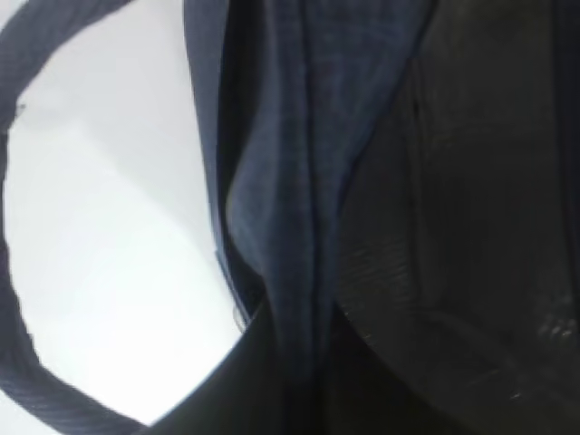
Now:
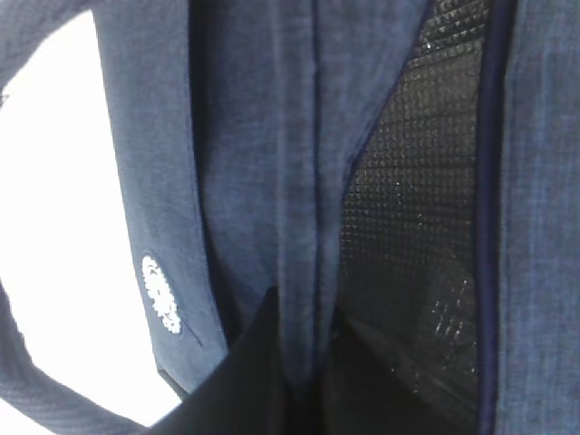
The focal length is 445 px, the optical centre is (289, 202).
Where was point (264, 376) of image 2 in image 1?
on the gripper
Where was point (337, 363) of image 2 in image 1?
on the gripper
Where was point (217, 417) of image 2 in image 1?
on the gripper
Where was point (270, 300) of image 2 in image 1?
on the gripper
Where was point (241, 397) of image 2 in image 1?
on the gripper
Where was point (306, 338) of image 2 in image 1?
on the gripper
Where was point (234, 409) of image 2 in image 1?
on the gripper
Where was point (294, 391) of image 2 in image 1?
on the gripper
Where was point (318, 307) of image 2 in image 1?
on the gripper
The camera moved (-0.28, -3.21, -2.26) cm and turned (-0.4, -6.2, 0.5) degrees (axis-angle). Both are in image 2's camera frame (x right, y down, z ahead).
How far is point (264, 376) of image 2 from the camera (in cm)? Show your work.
In image 1: it moves with the camera, so can't triangulate
Estimated depth ≈ 7.7 cm
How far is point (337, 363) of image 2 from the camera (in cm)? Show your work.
In image 1: it moves with the camera, so can't triangulate
Estimated depth ≈ 8.1 cm
